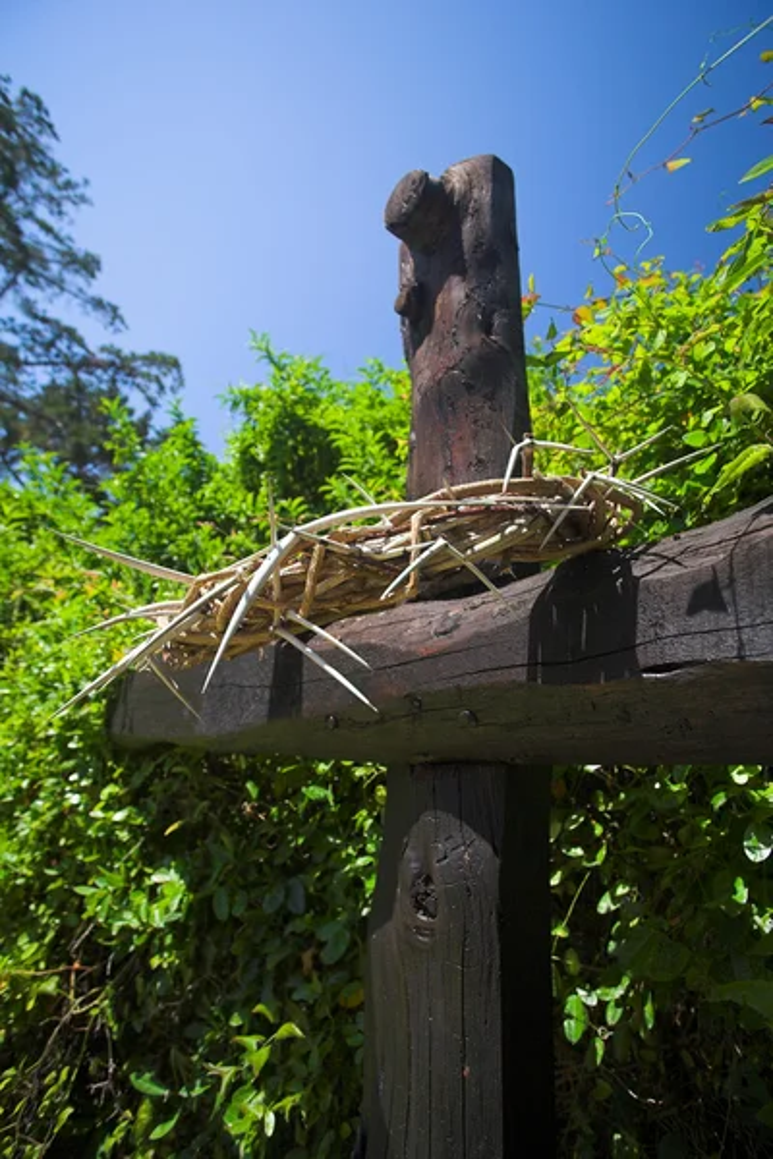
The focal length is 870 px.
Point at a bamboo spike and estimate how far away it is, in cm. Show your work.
Location: (145, 646)
Edges: (55, 715), (232, 578)
Apparent span = sqrt((232 - 55)^2 + (715 - 578)^2) = 224 px
True span: about 11.4 cm
Depth = focal length * true span / apparent span = 870 * 11.4 / 224 = 44.3 cm
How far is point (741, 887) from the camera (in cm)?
51.2
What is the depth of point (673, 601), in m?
0.361
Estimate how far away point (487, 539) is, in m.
0.411
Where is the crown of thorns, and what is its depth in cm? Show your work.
Location: (377, 561)
Edges: (58, 711), (702, 451)
Apparent span = sqrt((702 - 58)^2 + (711 - 451)^2) = 695 px
True span: about 34.7 cm
Depth = focal length * true span / apparent span = 870 * 34.7 / 695 = 43.4 cm
